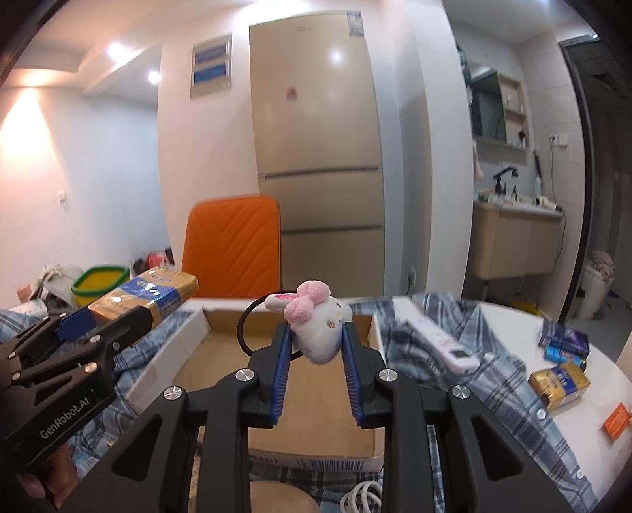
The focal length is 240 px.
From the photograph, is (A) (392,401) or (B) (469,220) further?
(B) (469,220)

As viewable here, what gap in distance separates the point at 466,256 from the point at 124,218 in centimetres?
338.3

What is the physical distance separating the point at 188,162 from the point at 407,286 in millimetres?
1693

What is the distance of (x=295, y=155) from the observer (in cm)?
90.5

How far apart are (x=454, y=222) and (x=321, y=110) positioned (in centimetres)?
79.6

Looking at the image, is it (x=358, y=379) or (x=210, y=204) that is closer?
(x=358, y=379)

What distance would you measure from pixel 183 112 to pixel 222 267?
1.429m

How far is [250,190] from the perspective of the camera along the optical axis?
1460mm

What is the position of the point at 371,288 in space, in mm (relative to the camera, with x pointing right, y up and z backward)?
(253, -101, -1089)

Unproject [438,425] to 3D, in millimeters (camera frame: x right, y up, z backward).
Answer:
(41, -53, -60)

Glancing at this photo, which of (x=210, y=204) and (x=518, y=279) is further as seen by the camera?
(x=518, y=279)

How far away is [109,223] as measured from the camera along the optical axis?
2021mm

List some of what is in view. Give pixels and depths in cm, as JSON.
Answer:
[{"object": "open shallow cardboard box", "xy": [316, 399], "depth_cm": 22.1}, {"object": "small white plush toy", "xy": [322, 331], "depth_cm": 10.5}, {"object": "white remote control", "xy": [439, 341], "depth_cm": 24.8}]

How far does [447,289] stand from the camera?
1159mm

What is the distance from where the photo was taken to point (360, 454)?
15.2 centimetres

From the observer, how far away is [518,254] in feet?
3.396

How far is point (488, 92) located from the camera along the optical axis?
1.153 m

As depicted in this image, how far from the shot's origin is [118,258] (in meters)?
2.208
